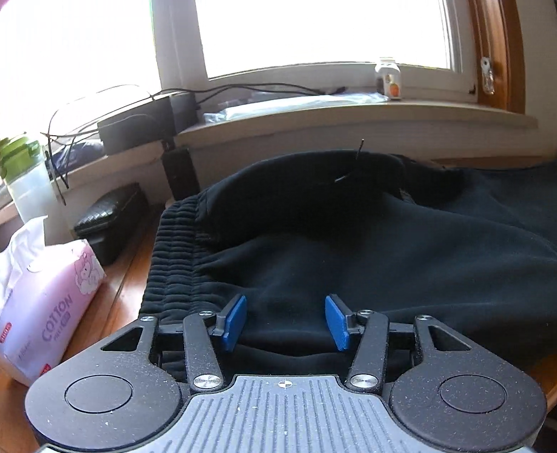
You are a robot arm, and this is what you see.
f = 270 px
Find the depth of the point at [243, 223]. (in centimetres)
Close to 21.6 cm.

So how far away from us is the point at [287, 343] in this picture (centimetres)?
Maybe 12.8 cm.

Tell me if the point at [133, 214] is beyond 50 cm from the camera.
no

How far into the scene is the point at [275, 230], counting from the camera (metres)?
It's 0.212 m away.

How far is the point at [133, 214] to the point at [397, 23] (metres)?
Straight line: 0.613 m.

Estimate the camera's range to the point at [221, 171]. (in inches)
I'd say 14.6 in.

